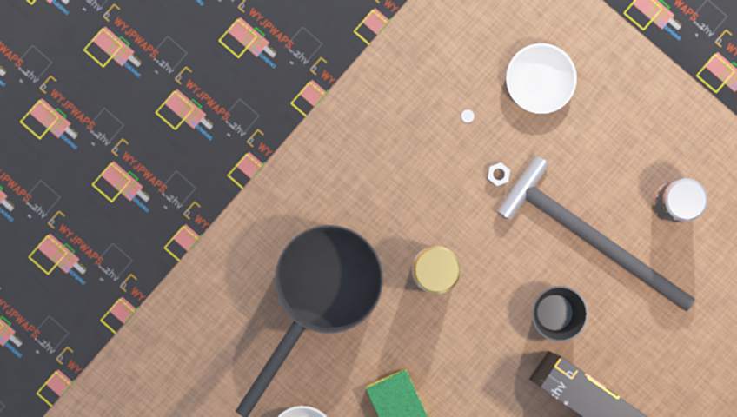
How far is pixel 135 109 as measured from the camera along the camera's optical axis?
3308 mm

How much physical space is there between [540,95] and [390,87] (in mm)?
244

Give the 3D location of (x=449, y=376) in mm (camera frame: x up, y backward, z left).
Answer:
(-272, -2595, -132)

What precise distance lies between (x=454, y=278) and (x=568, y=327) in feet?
0.73

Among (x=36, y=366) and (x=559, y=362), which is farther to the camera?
(x=36, y=366)

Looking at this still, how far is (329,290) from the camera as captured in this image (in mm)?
2596

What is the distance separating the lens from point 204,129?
3.31 m

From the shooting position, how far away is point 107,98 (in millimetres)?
3309

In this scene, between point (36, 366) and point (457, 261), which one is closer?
point (457, 261)

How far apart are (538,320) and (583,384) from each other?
0.19 m

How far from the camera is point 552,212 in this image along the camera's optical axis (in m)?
2.58

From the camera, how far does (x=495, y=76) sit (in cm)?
261.3

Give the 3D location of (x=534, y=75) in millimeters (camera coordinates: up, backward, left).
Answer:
(217, -2609, -271)

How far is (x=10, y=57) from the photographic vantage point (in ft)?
10.87

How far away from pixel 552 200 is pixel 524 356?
0.26 meters

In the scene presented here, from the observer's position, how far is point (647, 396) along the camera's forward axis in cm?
259.3

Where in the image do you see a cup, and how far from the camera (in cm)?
(560, 314), 259.4 cm

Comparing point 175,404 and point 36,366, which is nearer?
point 175,404
